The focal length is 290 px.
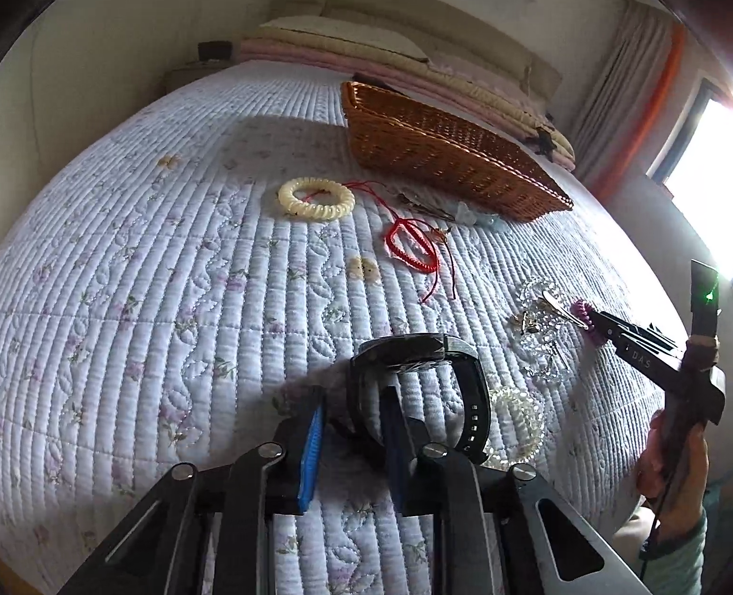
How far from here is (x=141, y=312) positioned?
11.5 centimetres

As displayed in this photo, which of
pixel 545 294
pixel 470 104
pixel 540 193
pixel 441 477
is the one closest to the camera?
pixel 441 477

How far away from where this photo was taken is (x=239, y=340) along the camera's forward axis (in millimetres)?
125

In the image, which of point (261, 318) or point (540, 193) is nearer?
point (261, 318)

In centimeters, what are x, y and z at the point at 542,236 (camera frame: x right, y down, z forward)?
(23.4, -8.4, 33.5)

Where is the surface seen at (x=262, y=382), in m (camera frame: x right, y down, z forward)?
(-0.044, 0.036, 0.117)

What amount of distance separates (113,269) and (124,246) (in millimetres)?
20

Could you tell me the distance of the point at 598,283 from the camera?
0.323m

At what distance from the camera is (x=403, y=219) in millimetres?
216

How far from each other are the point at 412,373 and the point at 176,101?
20.30 inches

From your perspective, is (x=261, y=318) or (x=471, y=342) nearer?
(x=261, y=318)

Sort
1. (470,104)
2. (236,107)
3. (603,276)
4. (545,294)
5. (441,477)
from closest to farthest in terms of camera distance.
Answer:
(441,477)
(545,294)
(236,107)
(603,276)
(470,104)

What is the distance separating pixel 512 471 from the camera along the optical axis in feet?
0.212

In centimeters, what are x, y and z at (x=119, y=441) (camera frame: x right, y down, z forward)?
(-10.0, 5.6, 7.6)

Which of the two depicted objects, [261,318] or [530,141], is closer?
[261,318]

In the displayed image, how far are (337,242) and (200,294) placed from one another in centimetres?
9.1

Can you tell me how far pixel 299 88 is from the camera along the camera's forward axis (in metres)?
0.481

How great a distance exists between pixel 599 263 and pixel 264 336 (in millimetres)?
530

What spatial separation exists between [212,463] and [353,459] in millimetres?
58

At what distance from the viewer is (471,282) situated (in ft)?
0.682

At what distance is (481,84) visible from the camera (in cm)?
100.1

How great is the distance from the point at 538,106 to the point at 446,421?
228.7 centimetres

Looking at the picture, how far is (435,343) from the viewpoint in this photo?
0.119 meters
